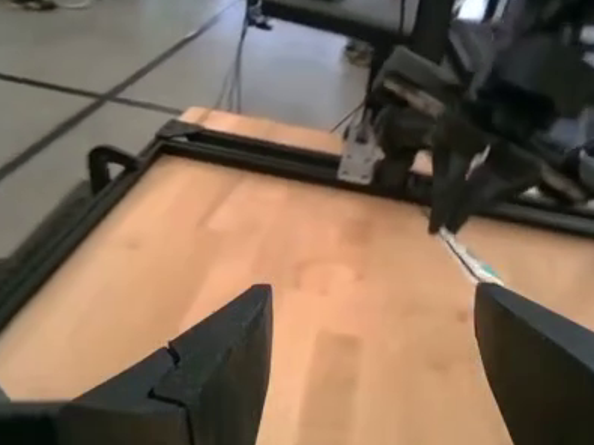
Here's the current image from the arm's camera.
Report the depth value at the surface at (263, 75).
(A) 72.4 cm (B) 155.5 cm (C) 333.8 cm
C

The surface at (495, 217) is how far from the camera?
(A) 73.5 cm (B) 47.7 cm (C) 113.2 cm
A

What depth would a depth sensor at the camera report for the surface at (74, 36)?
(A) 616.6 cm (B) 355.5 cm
B

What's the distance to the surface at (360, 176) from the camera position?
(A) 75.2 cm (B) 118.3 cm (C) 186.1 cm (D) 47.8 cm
A

